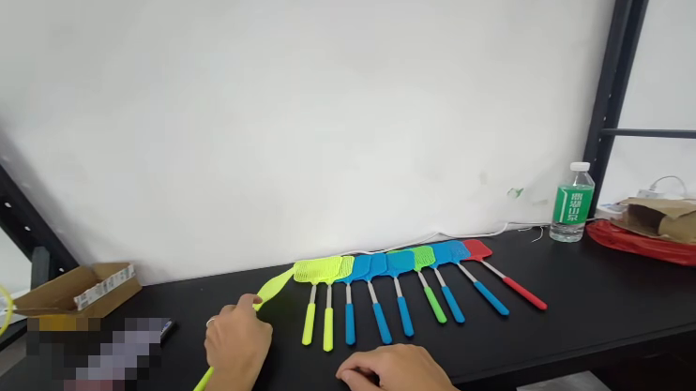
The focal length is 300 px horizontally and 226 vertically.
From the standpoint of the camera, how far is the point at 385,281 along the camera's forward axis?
547 millimetres

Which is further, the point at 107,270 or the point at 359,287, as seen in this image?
the point at 107,270

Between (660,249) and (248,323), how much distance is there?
71.3 cm

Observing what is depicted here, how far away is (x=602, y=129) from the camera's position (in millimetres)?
602

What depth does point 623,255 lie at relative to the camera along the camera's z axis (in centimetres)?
52.8

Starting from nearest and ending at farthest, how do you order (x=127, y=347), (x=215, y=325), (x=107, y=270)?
1. (x=215, y=325)
2. (x=127, y=347)
3. (x=107, y=270)

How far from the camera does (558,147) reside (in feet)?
2.113

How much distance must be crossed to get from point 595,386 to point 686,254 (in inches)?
31.35

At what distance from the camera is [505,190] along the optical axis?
2.244ft

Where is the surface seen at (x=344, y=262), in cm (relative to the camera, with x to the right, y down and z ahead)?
(-0.5, 19.4, 64.2)

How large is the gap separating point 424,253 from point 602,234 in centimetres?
38.1

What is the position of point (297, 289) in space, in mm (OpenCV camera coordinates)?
(-92, 236, 562)

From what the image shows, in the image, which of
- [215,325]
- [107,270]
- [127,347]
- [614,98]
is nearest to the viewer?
[215,325]

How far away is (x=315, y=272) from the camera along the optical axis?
0.604 m

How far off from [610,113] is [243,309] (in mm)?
853

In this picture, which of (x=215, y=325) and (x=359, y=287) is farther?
(x=359, y=287)

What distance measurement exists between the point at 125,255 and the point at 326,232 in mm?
424

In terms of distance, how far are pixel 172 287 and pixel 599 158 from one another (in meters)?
1.028

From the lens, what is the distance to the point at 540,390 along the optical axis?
88.0cm

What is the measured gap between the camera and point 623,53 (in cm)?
54.1

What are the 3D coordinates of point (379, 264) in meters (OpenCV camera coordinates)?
(0.069, 0.194, 0.610)

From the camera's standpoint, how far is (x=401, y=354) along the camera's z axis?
1.011ft
